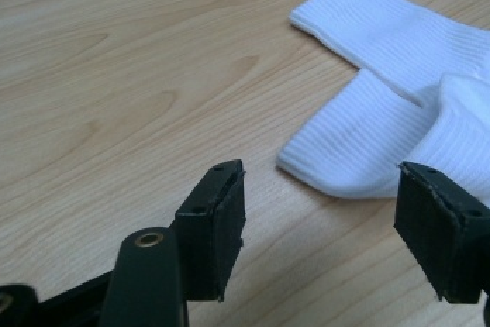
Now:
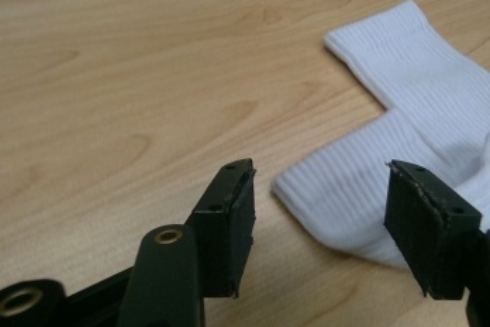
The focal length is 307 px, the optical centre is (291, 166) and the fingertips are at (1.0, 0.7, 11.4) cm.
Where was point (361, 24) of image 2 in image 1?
out of view
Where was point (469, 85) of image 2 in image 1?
[426, 30]
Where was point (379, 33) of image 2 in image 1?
[337, 1]
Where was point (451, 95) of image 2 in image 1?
[411, 43]
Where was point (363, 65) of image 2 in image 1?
[329, 33]
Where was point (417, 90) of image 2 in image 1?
[381, 46]
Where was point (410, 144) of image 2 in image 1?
[383, 97]
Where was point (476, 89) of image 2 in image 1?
[433, 33]
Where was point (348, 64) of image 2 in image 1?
[315, 35]
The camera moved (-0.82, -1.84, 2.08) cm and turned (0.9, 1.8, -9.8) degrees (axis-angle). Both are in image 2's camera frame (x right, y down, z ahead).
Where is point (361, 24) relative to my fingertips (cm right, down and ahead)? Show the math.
Same point in image 1: out of view, so can't triangulate
Depth ≈ 17.8 cm
Right of the camera = (x - centre x) · depth / focal length = (361 - 291) · 17.8 / 307 = 4.1 cm
Down from the camera = (y - centre y) · depth / focal length = (24 - 166) · 17.8 / 307 = -8.2 cm
Offset = (right, down, depth) - fingertips = (4.1, -8.2, 17.8) - (1.0, 0.7, 11.4) = (3.1, -8.9, 6.4) cm
Between the fingers? no
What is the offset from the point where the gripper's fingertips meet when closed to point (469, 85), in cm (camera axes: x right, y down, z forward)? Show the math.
Same point in image 1: (426, 30)
Lens distortion: small
Without the rotation = (426, 30) rotated by (-0.9, -1.8, 9.8) degrees = (434, 61)
Shift in x = 434 - 469 = -35 px
Pixels from centre = 434 - 291 = 143 px
Depth = (focal length · move right - pixels from centre · move ahead) / shift = (307 · (-0.82) - 143 · 2.08) / (-35) = (-251.74 - 297.44) / (-35) = -549.18 / (-35) = 15.7 cm
Right of the camera = (x - centre x) · depth / focal length = (469 - 291) · 15.7 / 307 = 9.1 cm
Down from the camera = (y - centre y) · depth / focal length = (85 - 166) · 15.7 / 307 = -4.1 cm
Offset = (right, down, depth) - fingertips = (9.1, -4.1, 15.7) - (1.0, 0.7, 11.4) = (8.1, -4.8, 4.3) cm
Between the fingers? no
